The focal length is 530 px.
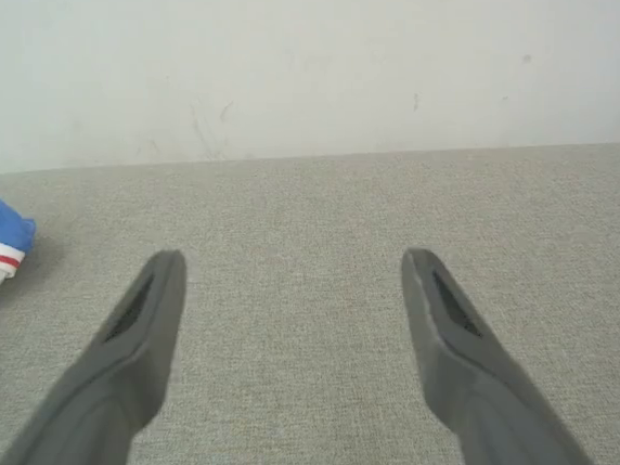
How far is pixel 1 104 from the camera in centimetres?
62.9

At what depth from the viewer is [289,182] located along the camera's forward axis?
0.453 meters

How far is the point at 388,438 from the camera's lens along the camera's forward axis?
25.2cm

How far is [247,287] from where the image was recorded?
335mm

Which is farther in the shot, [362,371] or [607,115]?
[607,115]

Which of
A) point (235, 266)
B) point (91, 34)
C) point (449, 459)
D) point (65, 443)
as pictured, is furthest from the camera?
point (91, 34)

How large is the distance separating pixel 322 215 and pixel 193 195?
11.3cm

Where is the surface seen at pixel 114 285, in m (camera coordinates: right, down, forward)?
(-0.125, 0.034, 0.347)

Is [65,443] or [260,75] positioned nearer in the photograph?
[65,443]

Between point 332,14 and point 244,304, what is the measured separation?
1.268 ft

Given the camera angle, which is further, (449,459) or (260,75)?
(260,75)

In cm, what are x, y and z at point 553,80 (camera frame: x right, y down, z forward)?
(29.4, -18.3, 63.3)

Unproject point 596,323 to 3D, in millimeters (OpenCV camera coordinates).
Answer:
(158, 51, 299)

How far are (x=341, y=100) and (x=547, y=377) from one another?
1.455 ft

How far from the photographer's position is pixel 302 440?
9.96 inches

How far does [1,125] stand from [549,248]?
62.5 cm

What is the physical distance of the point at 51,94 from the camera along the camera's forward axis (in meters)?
0.624

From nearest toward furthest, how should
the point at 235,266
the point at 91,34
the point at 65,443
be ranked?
the point at 65,443, the point at 235,266, the point at 91,34

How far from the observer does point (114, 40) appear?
0.587m

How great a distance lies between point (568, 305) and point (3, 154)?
660 millimetres

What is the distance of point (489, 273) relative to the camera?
33.5cm

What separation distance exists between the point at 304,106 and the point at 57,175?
0.946 ft

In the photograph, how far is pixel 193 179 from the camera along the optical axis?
46.8 cm
